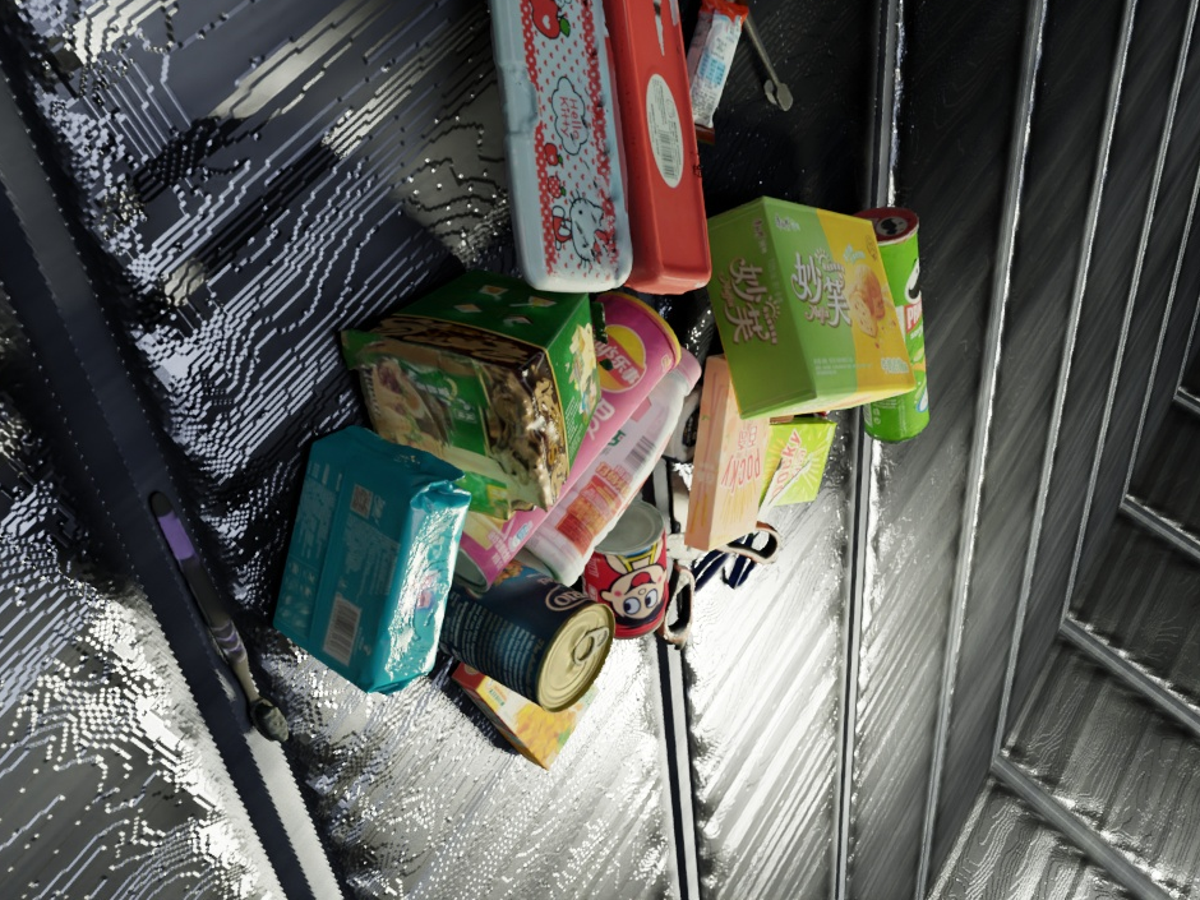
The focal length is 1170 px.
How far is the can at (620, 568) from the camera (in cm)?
90.2
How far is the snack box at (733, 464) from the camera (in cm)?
95.2
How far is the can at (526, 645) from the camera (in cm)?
75.7
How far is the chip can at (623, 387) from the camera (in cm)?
75.5
